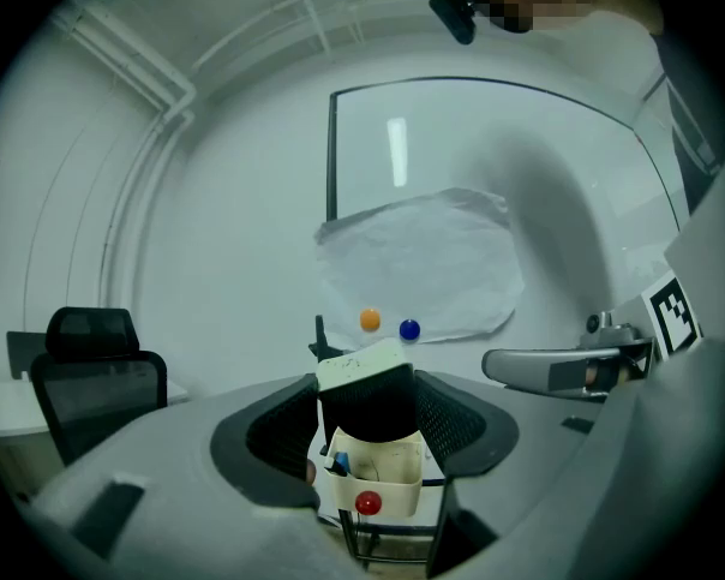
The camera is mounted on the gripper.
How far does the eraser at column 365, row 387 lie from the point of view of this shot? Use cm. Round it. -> About 10 centimetres
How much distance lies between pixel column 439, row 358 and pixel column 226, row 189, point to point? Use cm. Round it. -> About 72 centimetres
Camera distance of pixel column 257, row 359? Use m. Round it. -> About 0.34 metres
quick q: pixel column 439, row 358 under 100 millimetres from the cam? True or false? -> False
